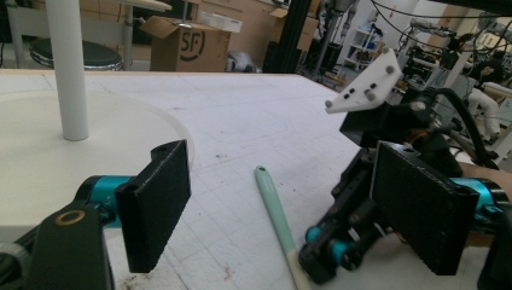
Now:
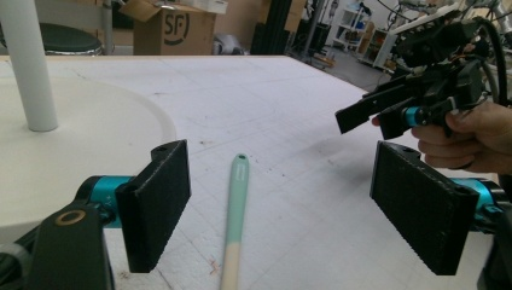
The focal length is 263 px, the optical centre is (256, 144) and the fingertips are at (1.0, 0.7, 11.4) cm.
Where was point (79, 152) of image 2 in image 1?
[106, 161]
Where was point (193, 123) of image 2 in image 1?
[210, 138]
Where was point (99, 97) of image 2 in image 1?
[124, 110]
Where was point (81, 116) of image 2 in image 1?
[108, 128]
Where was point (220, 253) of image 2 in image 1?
[233, 260]
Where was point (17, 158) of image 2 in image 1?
[53, 164]
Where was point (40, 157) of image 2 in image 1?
[72, 164]
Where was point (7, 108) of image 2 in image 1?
[41, 118]
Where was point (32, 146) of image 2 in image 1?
[65, 154]
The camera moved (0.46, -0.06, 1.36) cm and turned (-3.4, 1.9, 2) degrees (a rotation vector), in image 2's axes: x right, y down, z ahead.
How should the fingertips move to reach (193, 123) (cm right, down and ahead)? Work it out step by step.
Same point in image 1: (210, 138)
Lens distortion: small
Corrected for the turn = (210, 138) rotated by (3.4, -1.9, -2) degrees = (200, 124)
Shift in x = 200 - 193 = 7 px, too small to triangulate
Depth by eye ≈ 29.9 cm
Right of the camera = (x - centre x) * depth / focal length = (193 - 256) * 29.9 / 263 = -7.2 cm
Down from the camera = (y - centre y) * depth / focal length = (123 - 144) * 29.9 / 263 = -2.4 cm
Offset = (right, down, depth) - fingertips = (-7.2, -2.4, 29.9) - (1.0, 0.7, 11.4) = (-8.2, -3.1, 18.5) cm
Between the fingers? no
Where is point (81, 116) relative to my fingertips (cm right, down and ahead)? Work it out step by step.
Same point in image 1: (108, 128)
Lens distortion: small
Corrected for the turn = (108, 128) rotated by (3.4, -1.9, -2) degrees = (95, 117)
Shift in x = 95 - 81 = 14 px
Pixels from centre = 95 - 256 = -161 px
Depth = (focal length * move right - pixels from centre * move ahead) / shift = (263 * 0.46 - (-161) * 1.36) / 14 = (120.98 - (-218.96)) / 14 = 339.94 / 14 = 24.3 cm
Right of the camera = (x - centre x) * depth / focal length = (81 - 256) * 24.3 / 263 = -16.2 cm
Down from the camera = (y - centre y) * depth / focal length = (116 - 144) * 24.3 / 263 = -2.6 cm
Offset = (right, down, depth) - fingertips = (-16.2, -2.6, 24.3) - (1.0, 0.7, 11.4) = (-17.2, -3.3, 12.9) cm
Between the fingers? no
